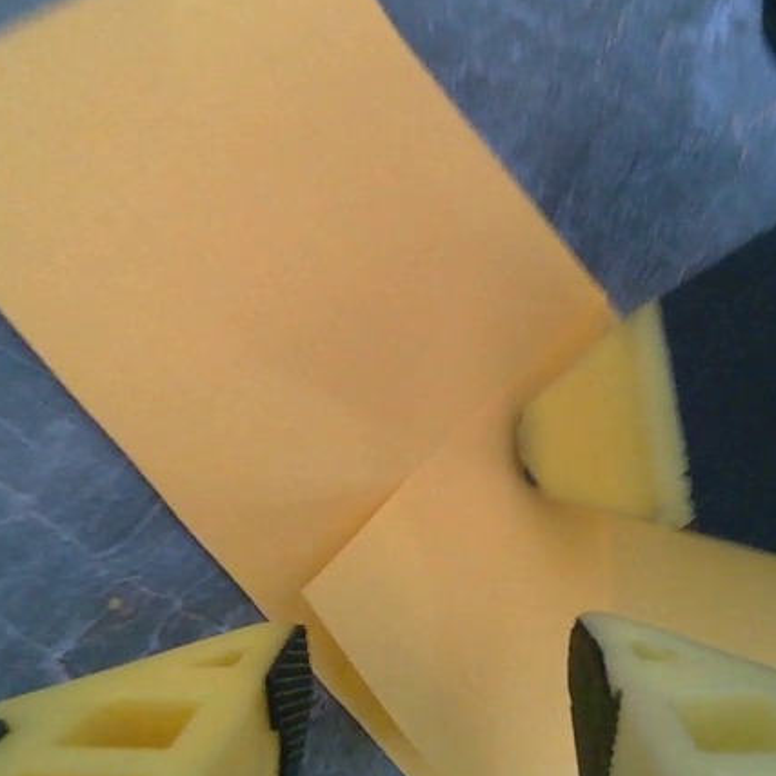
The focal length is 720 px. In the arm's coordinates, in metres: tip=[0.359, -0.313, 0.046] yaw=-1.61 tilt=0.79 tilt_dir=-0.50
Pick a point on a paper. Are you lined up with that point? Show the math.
Paper: at (200, 177)
Where the gripper would land if lowered vertically: (358, 633)
Gap right in the image ~ -0.031 m
Gap up in the image ~ 0.079 m
Image right, in the arm's axes = (cos(yaw), sin(yaw)) = (cos(-1.61), sin(-1.61)) = (-0.039, -0.999)
Image up, in the arm's axes = (-sin(yaw), cos(yaw)) = (0.999, -0.039)
Move = gap right * image right + gap up * image up = -0.031 * (-0.039, -0.999) + 0.079 * (0.999, -0.039) = (0.080, 0.028) m
New position = tip + move = (0.359, -0.313) + (0.080, 0.028) = (0.439, -0.285) m
Length of the move = sqrt(0.080**2 + 0.028**2) = 0.085 m
Lined up (within 0.02 m)? 0.085 >= 0.02, so no
